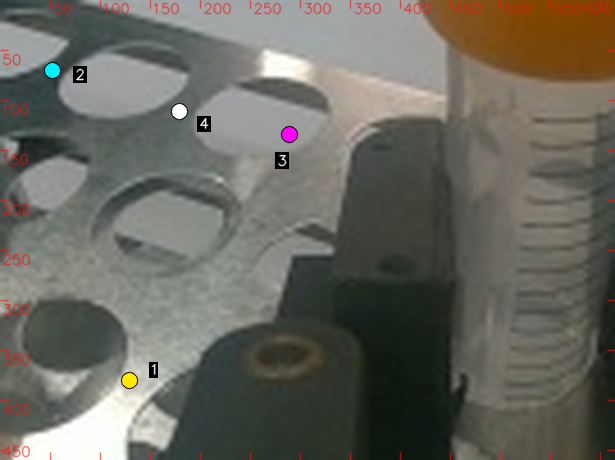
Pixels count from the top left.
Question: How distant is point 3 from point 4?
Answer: 1.6 cm

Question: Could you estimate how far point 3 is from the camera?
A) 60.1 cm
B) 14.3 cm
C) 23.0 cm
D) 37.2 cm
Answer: B)

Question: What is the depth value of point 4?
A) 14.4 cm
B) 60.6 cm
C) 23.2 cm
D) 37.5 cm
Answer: A)

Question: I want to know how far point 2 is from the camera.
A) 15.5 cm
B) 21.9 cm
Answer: A)

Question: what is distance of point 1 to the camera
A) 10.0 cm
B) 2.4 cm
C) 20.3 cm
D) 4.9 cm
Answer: A)

